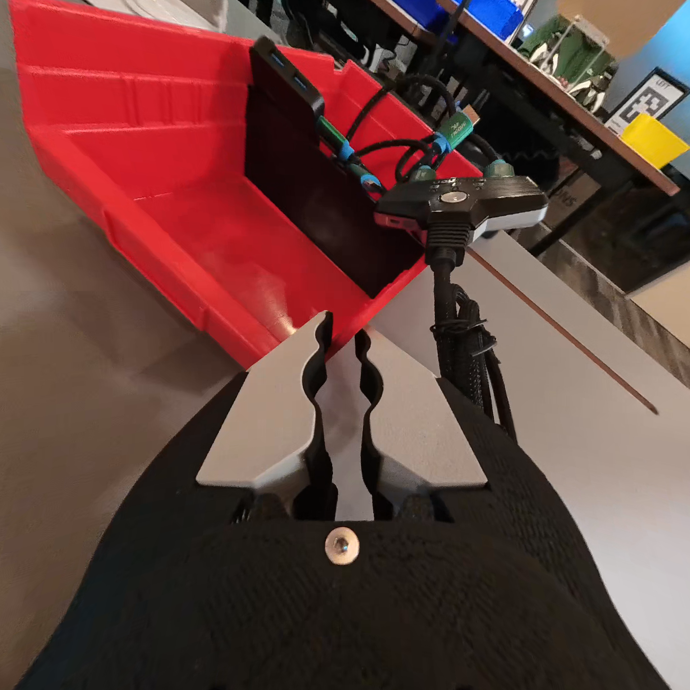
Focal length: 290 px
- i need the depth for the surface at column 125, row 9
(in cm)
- 35.5 cm
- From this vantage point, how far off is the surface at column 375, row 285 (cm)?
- 26.3 cm
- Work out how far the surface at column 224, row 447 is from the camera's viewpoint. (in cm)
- 7.2 cm
